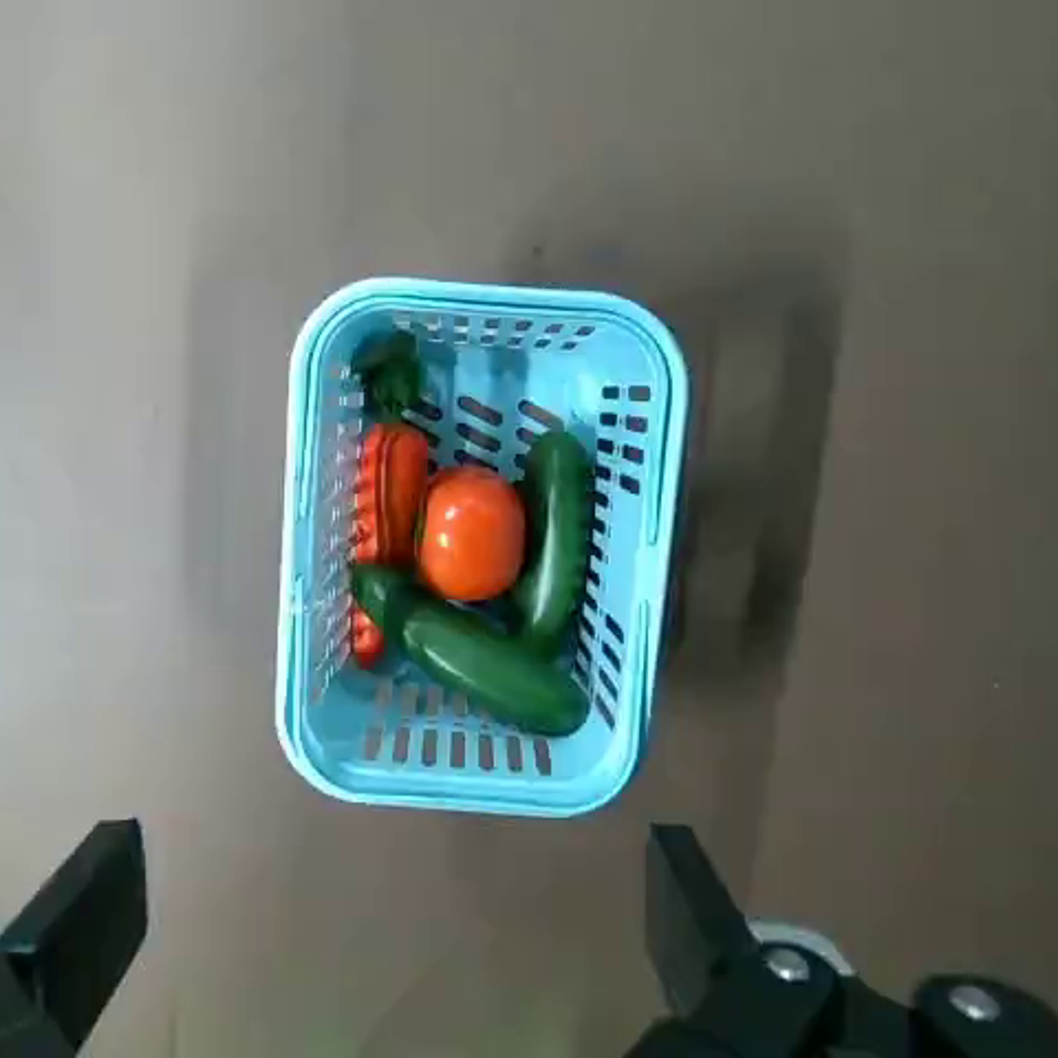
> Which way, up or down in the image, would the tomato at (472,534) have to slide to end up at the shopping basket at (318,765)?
Down
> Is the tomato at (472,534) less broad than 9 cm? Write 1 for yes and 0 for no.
1
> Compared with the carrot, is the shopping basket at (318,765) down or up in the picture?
Down
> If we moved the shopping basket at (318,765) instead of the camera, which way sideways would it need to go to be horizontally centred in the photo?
Right
